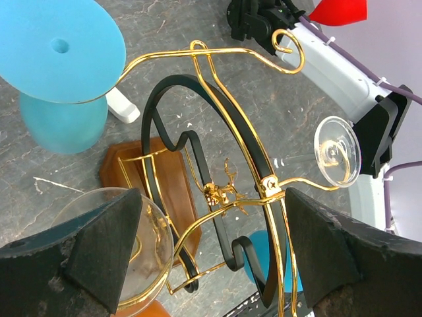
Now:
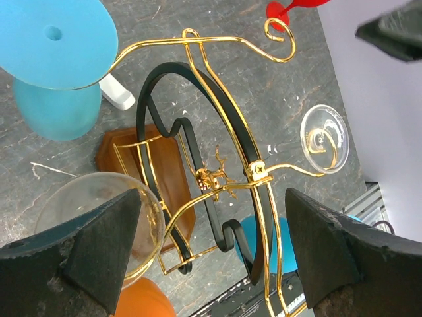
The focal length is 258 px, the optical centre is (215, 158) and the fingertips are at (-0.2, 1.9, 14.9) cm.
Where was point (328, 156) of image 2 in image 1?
[341, 169]
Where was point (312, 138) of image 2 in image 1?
[324, 151]
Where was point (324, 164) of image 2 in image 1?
[337, 177]
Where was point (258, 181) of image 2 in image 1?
[271, 197]
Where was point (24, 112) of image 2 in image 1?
[29, 126]
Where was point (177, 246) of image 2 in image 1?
[183, 263]
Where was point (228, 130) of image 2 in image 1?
[238, 143]
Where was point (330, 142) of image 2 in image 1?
[343, 154]
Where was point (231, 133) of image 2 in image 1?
[242, 146]
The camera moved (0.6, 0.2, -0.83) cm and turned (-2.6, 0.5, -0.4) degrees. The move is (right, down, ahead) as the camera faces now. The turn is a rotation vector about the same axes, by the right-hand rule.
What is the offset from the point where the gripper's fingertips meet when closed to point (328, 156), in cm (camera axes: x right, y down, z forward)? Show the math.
Same point in image 1: (341, 169)
Lens distortion: small
With the camera's turn undone = (341, 169) rotated by (2.6, -0.5, 0.4) degrees = (338, 158)
Parallax in x = 338 - 328 = 10 px
Pixels from centre = 338 - 215 = 123 px
Depth = (focal length · move right - pixels from centre · move ahead) / parallax = (258 · 0.6 - 123 · (-0.83)) / 10 = (154.8 - (-102.09)) / 10 = 256.89 / 10 = 25.7 cm
Right of the camera = (x - centre x) · depth / focal length = (328 - 215) · 25.7 / 258 = 11.3 cm
Down from the camera = (y - centre y) · depth / focal length = (156 - 158) · 25.7 / 258 = -0.2 cm
Offset = (right, down, depth) - fingertips = (11.3, -0.2, 25.7) - (-0.2, 1.9, 14.9) = (11.5, -2.1, 10.8) cm
Between the fingers? no
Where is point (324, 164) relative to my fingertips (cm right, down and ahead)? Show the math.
Same point in image 1: (337, 177)
Lens distortion: small
With the camera's turn undone = (337, 177) rotated by (2.6, -0.5, 0.4) degrees = (334, 166)
Parallax in x = 334 - 324 = 10 px
Pixels from centre = 334 - 215 = 119 px
Depth = (focal length · move right - pixels from centre · move ahead) / parallax = (258 · 0.6 - 119 · (-0.83)) / 10 = (154.8 - (-98.77)) / 10 = 253.57 / 10 = 25.4 cm
Right of the camera = (x - centre x) · depth / focal length = (324 - 215) · 25.4 / 258 = 10.7 cm
Down from the camera = (y - centre y) · depth / focal length = (164 - 158) · 25.4 / 258 = 0.6 cm
Offset = (right, down, depth) - fingertips = (10.7, 0.6, 25.4) - (-0.2, 1.9, 14.9) = (10.9, -1.3, 10.5) cm
Between the fingers? no
